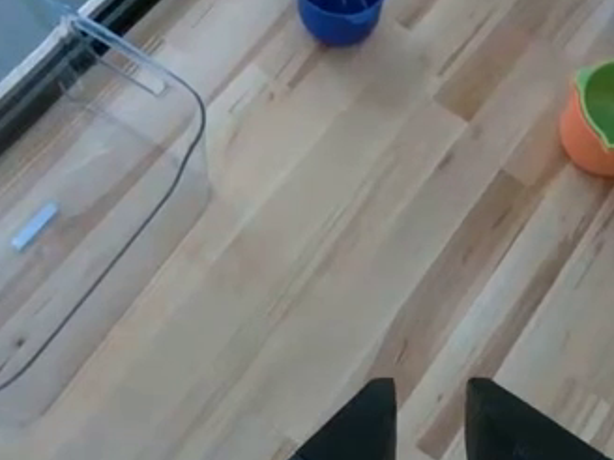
How far is the blue cup at column 350, row 19 laterally from where the fingertips are?
3.6 cm to the left.
wrist camera vertical offset from the gripper axis to the blue cup at column 350, row 19
10.3 cm up.
How far ahead of the fingertips, along the gripper's axis, is the blue cup at column 350, row 19?
Roughly 43.1 cm.
